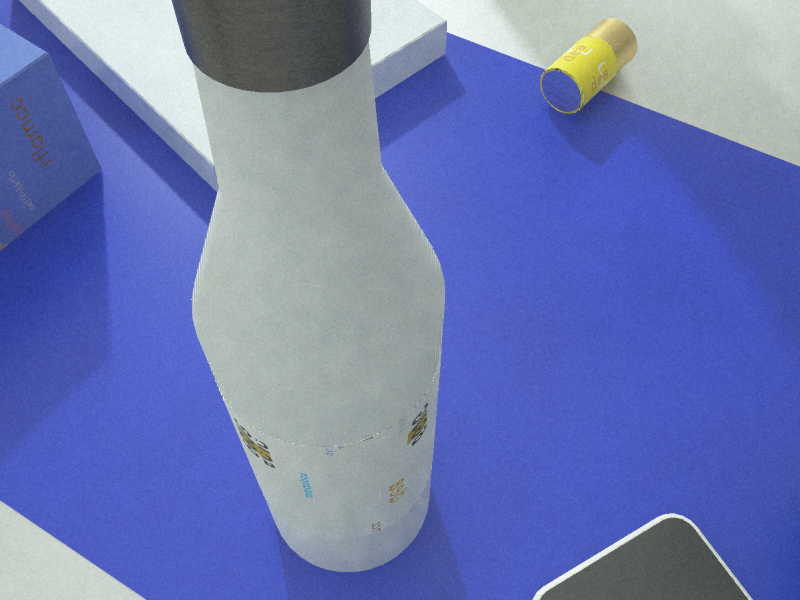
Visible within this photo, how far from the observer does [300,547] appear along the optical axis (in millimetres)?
283

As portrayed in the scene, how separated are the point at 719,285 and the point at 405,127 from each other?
16.9cm

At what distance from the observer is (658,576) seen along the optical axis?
28.5 cm

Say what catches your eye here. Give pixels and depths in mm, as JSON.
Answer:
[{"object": "battery", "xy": [588, 65], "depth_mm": 402}]

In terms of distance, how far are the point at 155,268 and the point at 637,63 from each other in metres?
0.272

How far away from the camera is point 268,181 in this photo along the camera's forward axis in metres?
0.139

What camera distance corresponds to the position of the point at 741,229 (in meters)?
0.377

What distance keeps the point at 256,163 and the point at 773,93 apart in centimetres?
37.3

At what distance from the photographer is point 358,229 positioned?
156 millimetres

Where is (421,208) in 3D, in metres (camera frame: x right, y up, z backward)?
(0.010, 0.043, -0.385)

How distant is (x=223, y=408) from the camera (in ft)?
1.080

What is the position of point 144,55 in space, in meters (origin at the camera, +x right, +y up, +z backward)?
(-0.128, 0.122, -0.410)

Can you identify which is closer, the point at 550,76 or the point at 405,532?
the point at 405,532

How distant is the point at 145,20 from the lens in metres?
0.424

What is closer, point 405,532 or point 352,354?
point 352,354

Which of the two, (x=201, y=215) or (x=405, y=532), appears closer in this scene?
(x=405, y=532)

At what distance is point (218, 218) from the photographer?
162mm

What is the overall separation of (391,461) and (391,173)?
207 millimetres
